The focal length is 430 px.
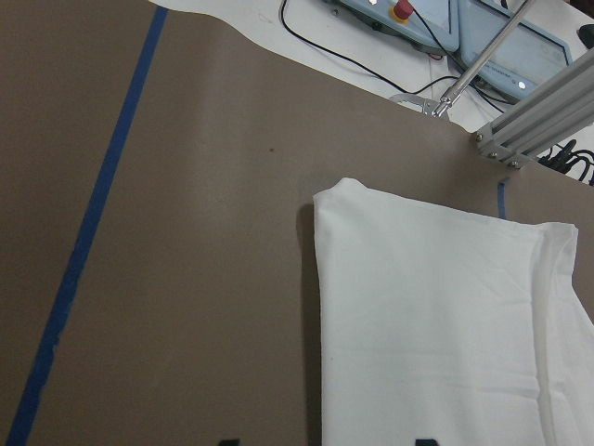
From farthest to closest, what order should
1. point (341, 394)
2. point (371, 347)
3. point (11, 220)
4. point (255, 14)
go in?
1. point (255, 14)
2. point (371, 347)
3. point (341, 394)
4. point (11, 220)

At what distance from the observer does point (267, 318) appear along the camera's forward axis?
32.3cm

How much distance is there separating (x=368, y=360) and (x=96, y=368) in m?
0.196

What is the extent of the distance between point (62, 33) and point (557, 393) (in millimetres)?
542

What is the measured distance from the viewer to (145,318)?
28.7cm

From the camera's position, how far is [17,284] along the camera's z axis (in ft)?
0.863

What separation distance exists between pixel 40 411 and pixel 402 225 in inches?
12.35

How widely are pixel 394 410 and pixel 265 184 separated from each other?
209mm

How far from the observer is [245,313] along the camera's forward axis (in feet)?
1.039

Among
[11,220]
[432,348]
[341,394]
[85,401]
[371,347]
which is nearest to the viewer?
[85,401]

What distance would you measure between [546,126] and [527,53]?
18.62 inches

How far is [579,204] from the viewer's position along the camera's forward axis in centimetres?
55.6

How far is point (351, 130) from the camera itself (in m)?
0.437

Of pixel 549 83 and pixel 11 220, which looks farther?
pixel 549 83

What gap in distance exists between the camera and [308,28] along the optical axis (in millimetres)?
634

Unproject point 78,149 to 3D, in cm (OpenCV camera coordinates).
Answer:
(-15.9, -5.5, 31.2)

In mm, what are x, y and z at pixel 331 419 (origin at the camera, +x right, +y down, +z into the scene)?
(25, 139, 310)

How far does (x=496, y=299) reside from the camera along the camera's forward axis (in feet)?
1.400

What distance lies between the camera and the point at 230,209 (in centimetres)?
34.5

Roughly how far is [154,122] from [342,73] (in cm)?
36.1

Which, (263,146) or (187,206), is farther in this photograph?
(263,146)

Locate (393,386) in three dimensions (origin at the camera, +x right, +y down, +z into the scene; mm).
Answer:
(77, 127, 343)
